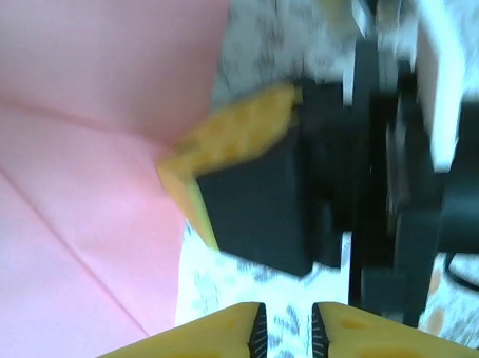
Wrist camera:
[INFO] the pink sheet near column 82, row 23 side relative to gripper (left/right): left
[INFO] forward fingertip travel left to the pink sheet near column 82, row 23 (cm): 8.5
